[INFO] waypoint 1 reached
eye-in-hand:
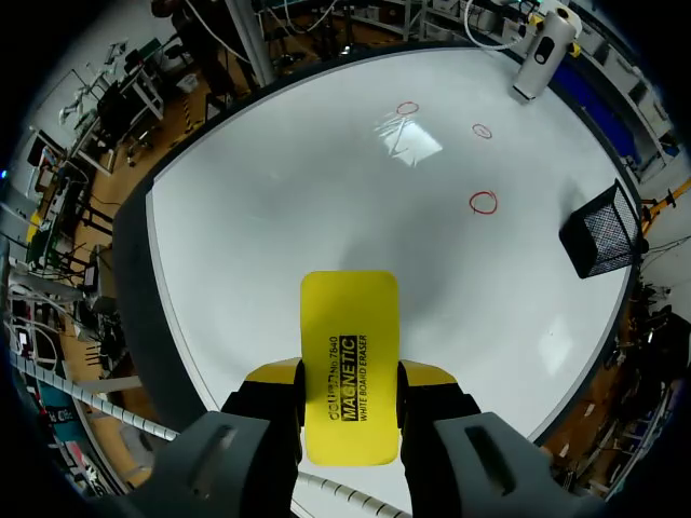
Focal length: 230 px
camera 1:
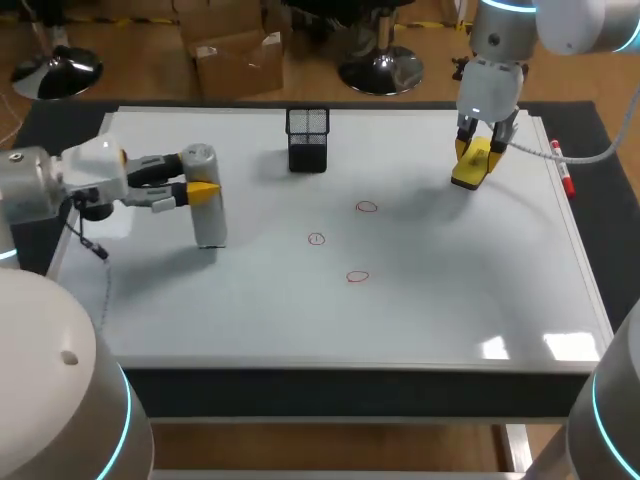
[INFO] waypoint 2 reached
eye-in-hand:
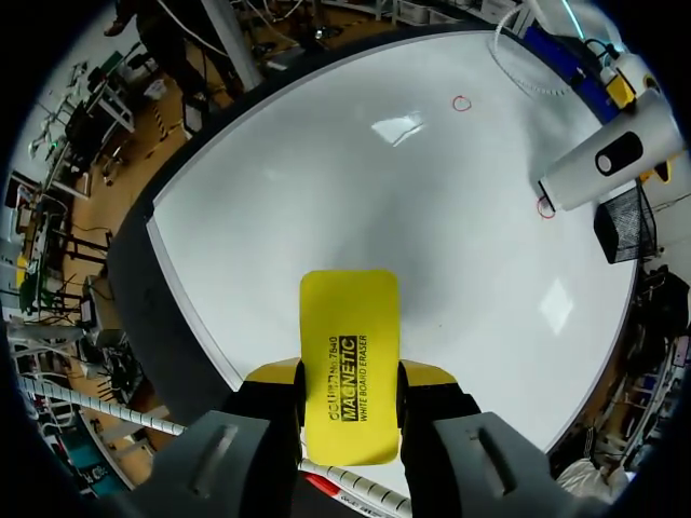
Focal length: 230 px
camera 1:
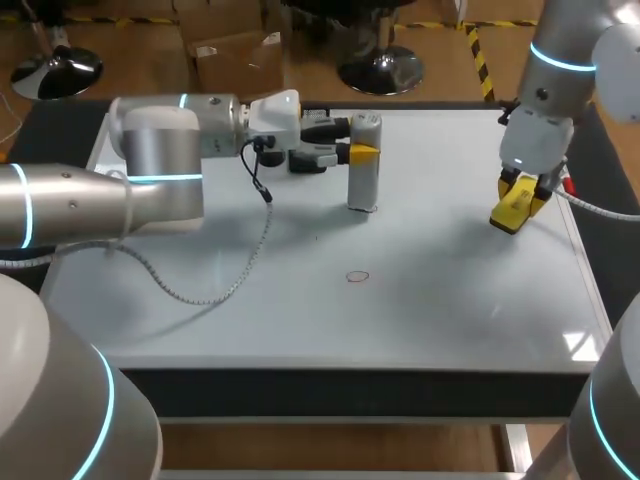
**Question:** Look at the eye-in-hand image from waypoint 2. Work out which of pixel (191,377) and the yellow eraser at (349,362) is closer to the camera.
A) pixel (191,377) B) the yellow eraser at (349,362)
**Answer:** B

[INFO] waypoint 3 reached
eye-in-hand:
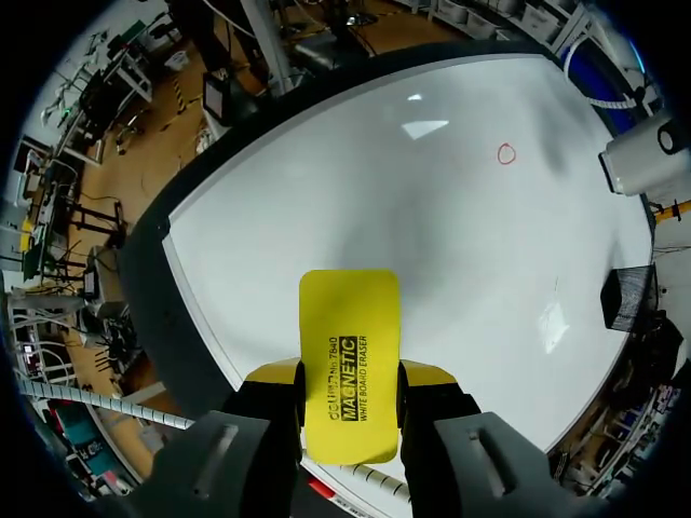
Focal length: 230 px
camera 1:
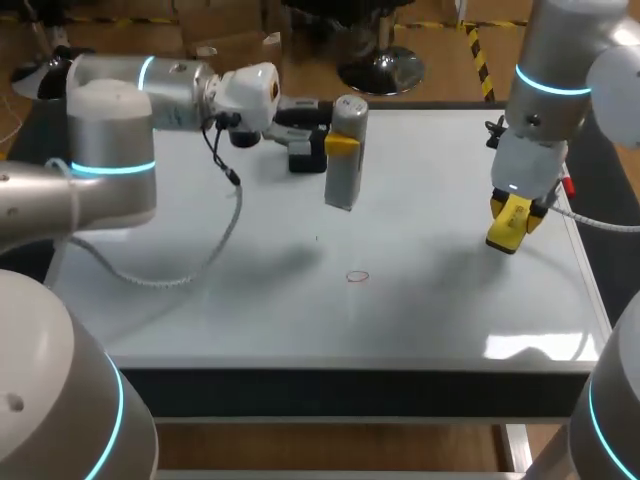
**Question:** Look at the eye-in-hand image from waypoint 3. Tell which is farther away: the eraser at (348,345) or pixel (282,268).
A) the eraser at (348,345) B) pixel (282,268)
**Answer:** B

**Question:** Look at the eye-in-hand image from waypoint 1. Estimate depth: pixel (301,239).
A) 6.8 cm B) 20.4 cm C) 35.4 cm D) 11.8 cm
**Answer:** B

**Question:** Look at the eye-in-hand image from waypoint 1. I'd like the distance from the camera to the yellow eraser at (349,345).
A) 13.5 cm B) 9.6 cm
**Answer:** B

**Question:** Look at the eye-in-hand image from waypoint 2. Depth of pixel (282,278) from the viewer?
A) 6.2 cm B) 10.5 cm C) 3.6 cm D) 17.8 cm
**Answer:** D

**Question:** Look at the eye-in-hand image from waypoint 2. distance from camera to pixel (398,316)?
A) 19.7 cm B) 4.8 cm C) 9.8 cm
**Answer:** C

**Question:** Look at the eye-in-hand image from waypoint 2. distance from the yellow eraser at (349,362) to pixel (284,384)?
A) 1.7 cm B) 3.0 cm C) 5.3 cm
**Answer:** B

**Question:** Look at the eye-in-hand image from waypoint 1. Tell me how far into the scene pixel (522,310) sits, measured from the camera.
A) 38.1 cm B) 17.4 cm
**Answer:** B

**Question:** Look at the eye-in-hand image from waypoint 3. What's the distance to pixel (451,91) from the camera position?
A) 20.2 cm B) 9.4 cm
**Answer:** A

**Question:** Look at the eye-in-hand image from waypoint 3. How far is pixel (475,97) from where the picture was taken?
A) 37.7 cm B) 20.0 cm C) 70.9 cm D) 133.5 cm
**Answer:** B

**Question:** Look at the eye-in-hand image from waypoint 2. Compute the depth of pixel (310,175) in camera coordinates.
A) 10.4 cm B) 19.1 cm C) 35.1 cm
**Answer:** B

